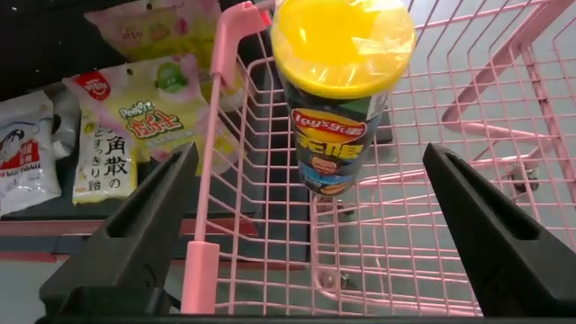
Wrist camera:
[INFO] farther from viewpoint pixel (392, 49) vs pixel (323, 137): pixel (323, 137)
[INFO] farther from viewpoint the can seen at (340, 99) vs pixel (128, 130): pixel (128, 130)
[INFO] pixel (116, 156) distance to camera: 50.7 centimetres
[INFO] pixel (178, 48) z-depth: 39.3 centimetres
